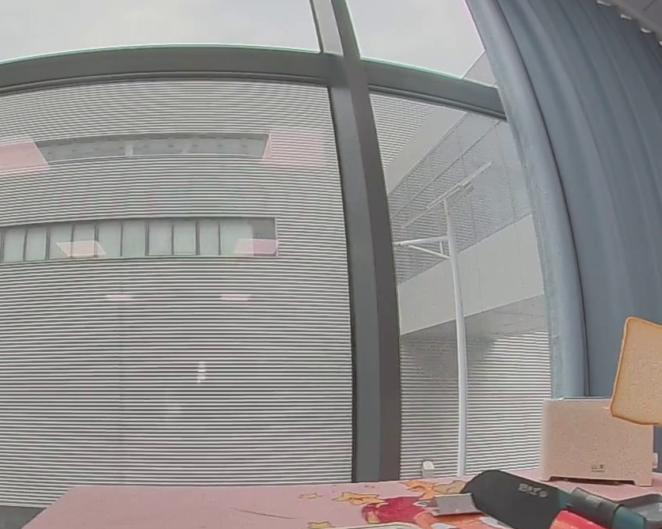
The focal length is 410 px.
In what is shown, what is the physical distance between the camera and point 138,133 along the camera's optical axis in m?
1.252

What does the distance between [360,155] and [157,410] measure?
95.9 centimetres

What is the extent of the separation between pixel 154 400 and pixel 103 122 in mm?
923

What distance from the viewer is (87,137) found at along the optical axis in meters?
1.197

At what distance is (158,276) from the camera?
3.719ft

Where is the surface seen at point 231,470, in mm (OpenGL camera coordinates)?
(-256, -572, -1037)

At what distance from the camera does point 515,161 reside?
64.39 inches

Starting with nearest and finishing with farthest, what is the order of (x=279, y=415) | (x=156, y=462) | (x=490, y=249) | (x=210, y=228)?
1. (x=156, y=462)
2. (x=279, y=415)
3. (x=210, y=228)
4. (x=490, y=249)

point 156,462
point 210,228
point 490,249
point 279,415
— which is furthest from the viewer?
point 490,249

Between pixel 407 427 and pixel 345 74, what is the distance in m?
1.122

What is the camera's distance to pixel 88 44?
1311mm

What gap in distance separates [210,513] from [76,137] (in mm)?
1240

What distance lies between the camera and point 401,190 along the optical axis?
1.431 m

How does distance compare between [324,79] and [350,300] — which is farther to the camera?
[324,79]

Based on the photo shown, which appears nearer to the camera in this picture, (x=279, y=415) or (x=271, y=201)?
(x=279, y=415)

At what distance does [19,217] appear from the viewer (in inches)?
41.50

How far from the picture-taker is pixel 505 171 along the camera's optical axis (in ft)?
5.269

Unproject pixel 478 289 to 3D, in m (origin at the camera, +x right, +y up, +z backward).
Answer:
(0.487, -0.068, -1.414)

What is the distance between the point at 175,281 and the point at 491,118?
4.405 feet

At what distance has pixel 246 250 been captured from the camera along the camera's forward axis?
1.241 metres

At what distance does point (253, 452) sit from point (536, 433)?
0.970 metres

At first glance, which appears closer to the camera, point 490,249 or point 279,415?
point 279,415

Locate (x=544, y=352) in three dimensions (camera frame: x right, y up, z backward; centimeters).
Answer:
(75.3, -26.3, -143.2)
